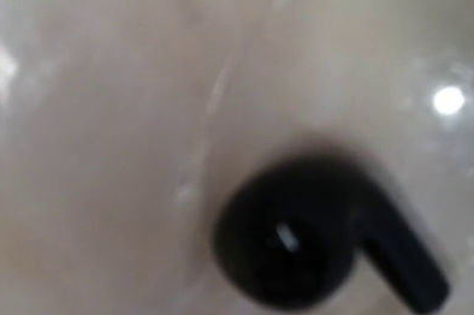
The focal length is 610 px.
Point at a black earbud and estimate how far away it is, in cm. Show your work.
Position in the image: (290, 231)
Opposite edges: (216, 230), (418, 237)
Size in pixels = √((418 - 216)² + (237 - 230)²) = 202 px
True size ≈ 2.4 cm
Depth = focal length × true size / size in pixels = 610 × 2.4 / 202 = 7.2 cm
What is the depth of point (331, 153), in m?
0.067
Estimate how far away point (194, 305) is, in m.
0.078
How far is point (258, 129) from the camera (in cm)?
6.6
